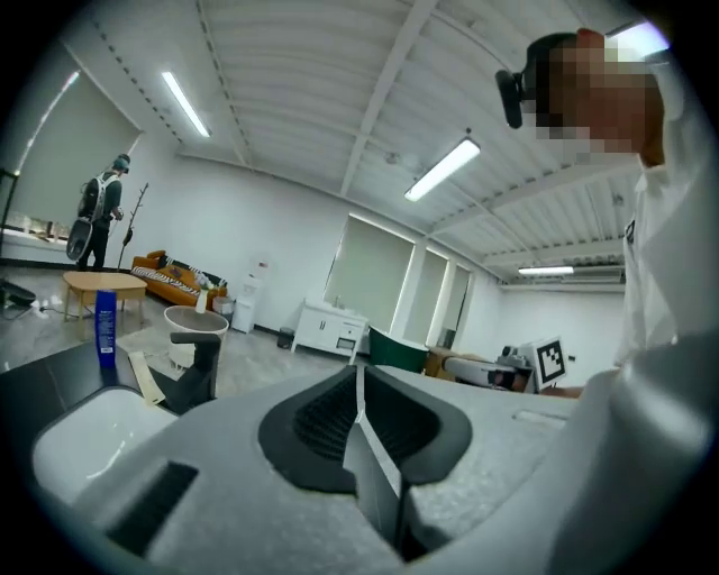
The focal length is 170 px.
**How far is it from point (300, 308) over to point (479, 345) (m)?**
Approx. 4.61 meters.

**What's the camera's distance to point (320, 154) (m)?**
Approx. 2.19 meters.

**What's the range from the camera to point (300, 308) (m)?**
Approx. 2.96 meters.

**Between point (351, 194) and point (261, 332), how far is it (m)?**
Approx. 2.95 meters.

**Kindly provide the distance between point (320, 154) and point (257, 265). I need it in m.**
Approx. 1.99 meters.

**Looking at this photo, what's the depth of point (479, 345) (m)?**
Approx. 3.94 meters.

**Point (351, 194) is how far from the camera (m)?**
Approx. 2.89 meters.

